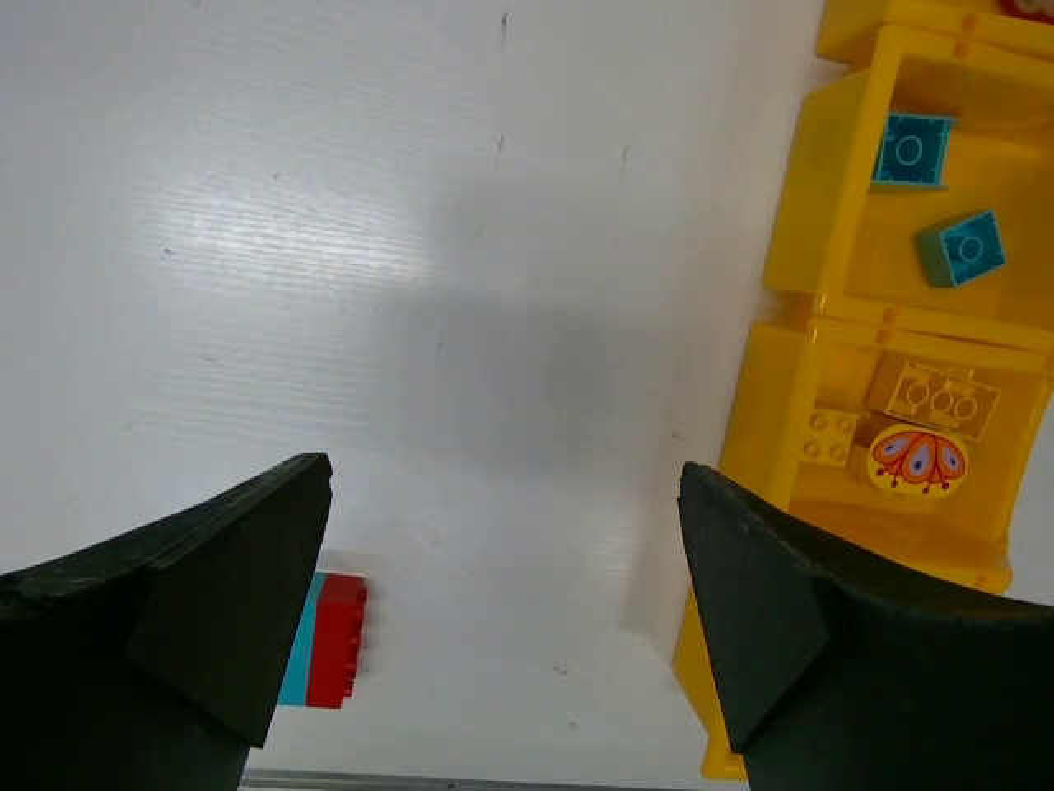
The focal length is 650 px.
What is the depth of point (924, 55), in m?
0.26
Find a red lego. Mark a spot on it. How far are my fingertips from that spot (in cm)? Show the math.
Where the fingertips would meet: at (500, 474), depth: about 14.9 cm
Red lego: at (341, 600), depth: about 34.1 cm
Ahead = object depth - fingertip depth = 34.1 - 14.9 = 19.2 cm
Right of the fingertips: about -9.2 cm
Down from the fingertips: about 8.9 cm
Total distance = sqrt(ahead^2 + right^2 + down^2) = sqrt(19.2^2 + (-9.2)^2 + 8.9^2) = 23.1 cm
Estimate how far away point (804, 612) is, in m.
0.08
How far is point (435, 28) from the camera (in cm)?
31.0
